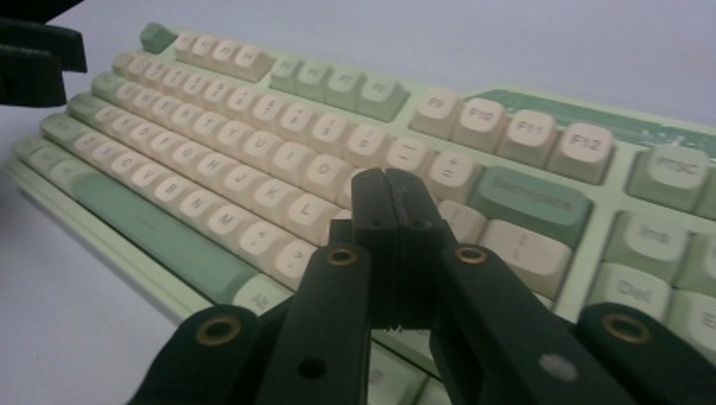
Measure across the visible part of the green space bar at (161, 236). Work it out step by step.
Real size ~ 1.8 cm
Edge pixels: (150, 254), (173, 217)
Apparent size = sqrt((173 - 150)**2 + (254 - 217)**2) = 44 px
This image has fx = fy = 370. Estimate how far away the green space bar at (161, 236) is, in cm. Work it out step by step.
Distance = focal length * real size / apparent size = 370 * 1.8 / 44 = 15.1 cm
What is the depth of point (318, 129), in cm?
16.2
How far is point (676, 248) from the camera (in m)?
0.103
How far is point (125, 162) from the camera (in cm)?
18.1
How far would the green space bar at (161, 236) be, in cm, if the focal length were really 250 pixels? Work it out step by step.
Distance = focal length * real size / apparent size = 250 * 1.8 / 44 = 10.2 cm
